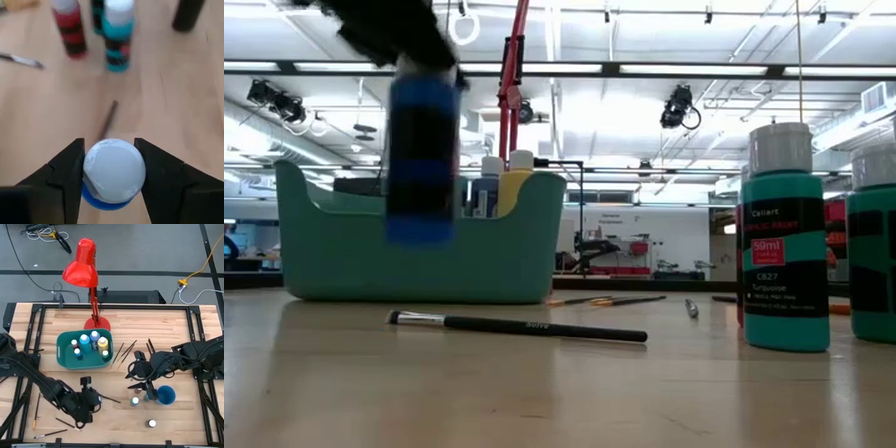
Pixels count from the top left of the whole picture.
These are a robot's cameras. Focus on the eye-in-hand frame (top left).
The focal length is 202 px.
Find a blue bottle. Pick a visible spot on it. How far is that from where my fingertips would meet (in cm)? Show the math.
Where the fingertips would meet: at (110, 148), depth: about 11.0 cm
Blue bottle: at (112, 176), depth: about 8.5 cm
Ahead = object depth - fingertip depth = 8.5 - 11.0 = -2.5 cm
Right of the fingertips: about -0.1 cm
Down from the fingertips: about 0.7 cm
Total distance = sqrt(ahead^2 + right^2 + down^2) = sqrt((-2.5)^2 + (-0.1)^2 + 0.7^2) = 2.6 cm
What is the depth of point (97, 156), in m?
0.09
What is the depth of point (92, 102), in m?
0.26
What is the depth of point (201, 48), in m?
0.28
